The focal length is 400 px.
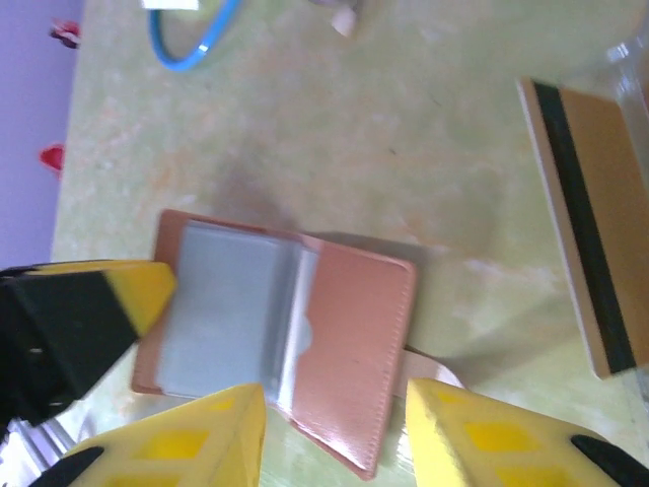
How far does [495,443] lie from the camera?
0.235 ft

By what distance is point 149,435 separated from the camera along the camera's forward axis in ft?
0.227

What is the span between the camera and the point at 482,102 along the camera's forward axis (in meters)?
0.172

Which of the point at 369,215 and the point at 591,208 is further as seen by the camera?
the point at 369,215

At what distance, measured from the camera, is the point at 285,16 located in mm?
256

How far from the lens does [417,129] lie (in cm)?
19.1

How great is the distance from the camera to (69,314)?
0.538 ft

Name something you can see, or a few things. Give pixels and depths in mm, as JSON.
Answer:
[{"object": "credit card", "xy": [613, 193], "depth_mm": 120}, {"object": "grey pockets", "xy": [218, 304], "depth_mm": 219}]

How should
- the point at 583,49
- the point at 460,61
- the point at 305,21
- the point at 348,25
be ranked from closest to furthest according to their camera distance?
the point at 583,49 → the point at 460,61 → the point at 348,25 → the point at 305,21

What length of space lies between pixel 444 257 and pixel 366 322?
0.161ft

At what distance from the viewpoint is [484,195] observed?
0.554ft

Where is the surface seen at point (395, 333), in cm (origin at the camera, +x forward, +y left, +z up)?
(18.3, -3.2, -4.1)

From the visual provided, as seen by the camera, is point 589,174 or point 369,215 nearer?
point 589,174

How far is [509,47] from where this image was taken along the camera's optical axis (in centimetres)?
16.7

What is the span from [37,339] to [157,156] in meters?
0.225

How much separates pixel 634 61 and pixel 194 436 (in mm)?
180

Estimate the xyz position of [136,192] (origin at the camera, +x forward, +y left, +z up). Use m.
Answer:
(0.369, 0.179, 0.049)

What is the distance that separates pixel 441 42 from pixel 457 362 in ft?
0.486
